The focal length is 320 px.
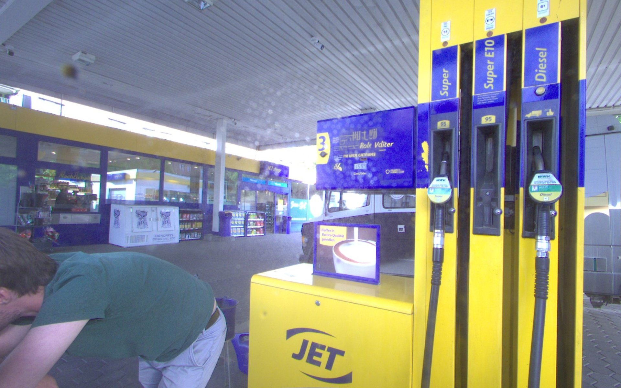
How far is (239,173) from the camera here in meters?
14.4

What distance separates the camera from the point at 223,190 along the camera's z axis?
12469mm

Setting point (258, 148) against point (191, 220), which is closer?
point (191, 220)

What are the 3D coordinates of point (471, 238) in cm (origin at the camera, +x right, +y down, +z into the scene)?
(237, 55, 470)

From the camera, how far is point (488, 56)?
108cm

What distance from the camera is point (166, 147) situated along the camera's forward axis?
1129 cm

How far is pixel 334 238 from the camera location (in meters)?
6.04

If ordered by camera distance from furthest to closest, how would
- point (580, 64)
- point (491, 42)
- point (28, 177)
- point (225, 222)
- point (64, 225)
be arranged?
point (225, 222) > point (64, 225) > point (28, 177) > point (580, 64) > point (491, 42)

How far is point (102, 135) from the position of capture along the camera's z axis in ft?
31.4

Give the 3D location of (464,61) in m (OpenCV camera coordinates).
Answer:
(0.62, -0.53, 1.27)

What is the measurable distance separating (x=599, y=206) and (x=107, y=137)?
11.4m

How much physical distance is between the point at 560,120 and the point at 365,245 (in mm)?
4675

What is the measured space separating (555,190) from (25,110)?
10918 mm

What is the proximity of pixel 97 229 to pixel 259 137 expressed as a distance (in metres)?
8.12

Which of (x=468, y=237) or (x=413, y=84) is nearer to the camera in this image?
(x=413, y=84)

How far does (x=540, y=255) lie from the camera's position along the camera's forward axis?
4.26 m

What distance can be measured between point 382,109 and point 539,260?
4.21 metres

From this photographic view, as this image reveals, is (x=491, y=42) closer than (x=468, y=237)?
Yes

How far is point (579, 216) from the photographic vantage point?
1.06m

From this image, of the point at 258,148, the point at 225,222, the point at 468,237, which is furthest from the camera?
the point at 258,148

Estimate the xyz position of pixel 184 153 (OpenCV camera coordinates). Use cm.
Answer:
(-475, -169, 1194)

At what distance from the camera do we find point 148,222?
992 cm

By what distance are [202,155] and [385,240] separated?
9360mm
